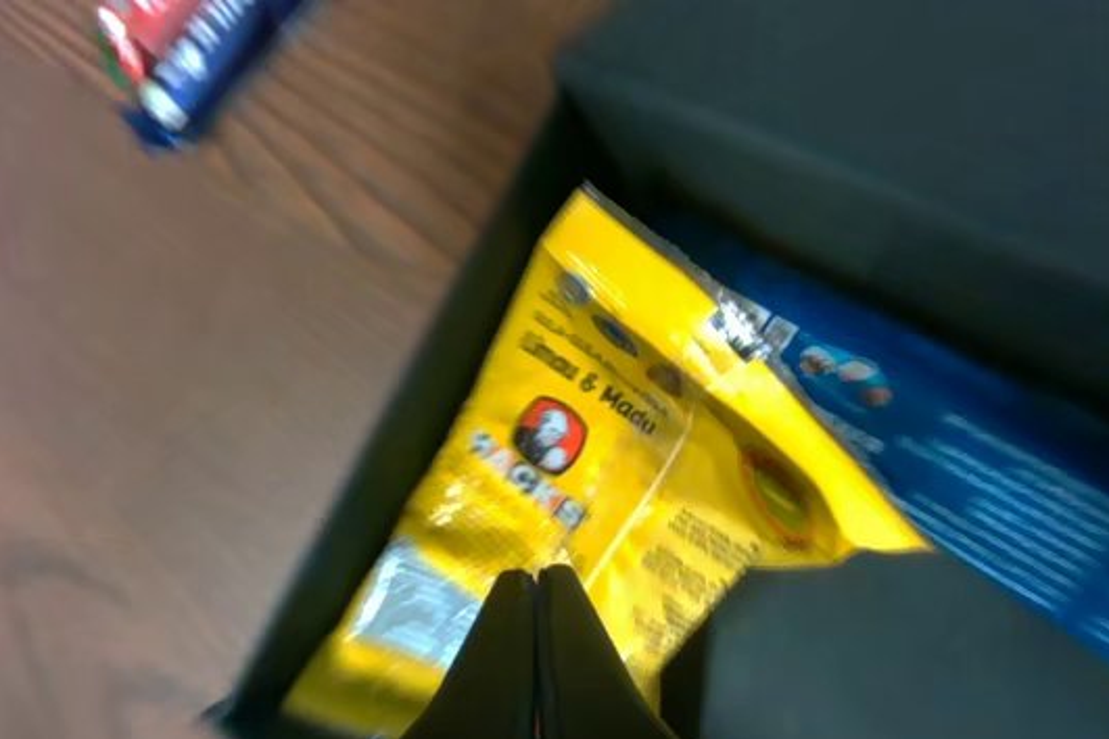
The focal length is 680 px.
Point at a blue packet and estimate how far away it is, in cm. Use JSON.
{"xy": [1022, 483], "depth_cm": 14.3}
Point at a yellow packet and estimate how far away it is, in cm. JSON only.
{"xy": [638, 466], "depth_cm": 15.8}
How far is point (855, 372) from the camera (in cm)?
15.4
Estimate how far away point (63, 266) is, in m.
0.330
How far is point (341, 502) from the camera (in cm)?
16.4
